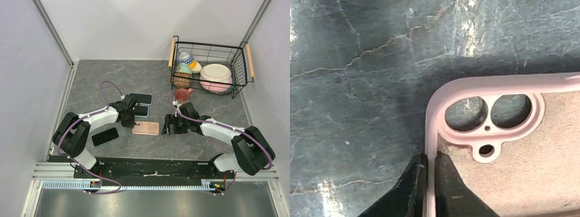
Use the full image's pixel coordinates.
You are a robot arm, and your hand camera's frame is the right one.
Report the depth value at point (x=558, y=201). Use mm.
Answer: 179 mm
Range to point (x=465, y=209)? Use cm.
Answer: 9.2 cm
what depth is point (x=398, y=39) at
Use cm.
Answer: 12.9 cm
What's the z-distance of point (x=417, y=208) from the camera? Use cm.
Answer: 9.3 cm
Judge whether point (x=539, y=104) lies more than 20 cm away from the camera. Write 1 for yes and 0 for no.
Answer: 0
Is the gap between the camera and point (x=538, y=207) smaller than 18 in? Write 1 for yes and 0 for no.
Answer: 1
